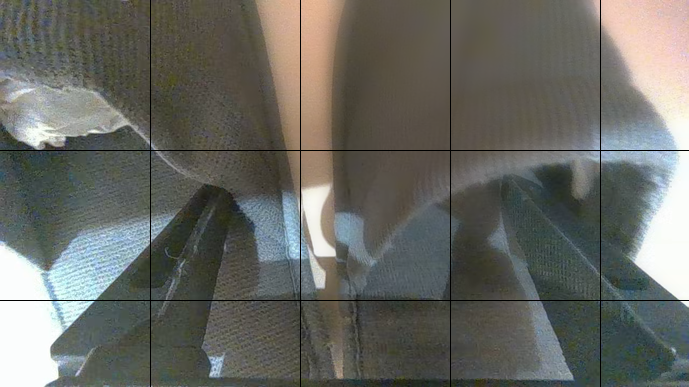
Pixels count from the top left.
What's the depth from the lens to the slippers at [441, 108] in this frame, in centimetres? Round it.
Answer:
9 centimetres.
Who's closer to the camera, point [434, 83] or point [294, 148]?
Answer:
Point [434, 83].
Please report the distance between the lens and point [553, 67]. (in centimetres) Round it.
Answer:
8 centimetres.
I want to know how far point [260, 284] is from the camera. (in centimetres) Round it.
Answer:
13 centimetres.
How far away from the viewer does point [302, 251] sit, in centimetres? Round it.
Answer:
13 centimetres.
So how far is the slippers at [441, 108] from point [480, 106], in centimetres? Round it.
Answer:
1 centimetre.
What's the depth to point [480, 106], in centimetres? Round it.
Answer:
8 centimetres.
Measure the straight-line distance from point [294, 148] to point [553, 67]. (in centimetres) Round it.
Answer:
9 centimetres.
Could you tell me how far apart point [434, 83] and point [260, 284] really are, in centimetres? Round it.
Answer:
9 centimetres.
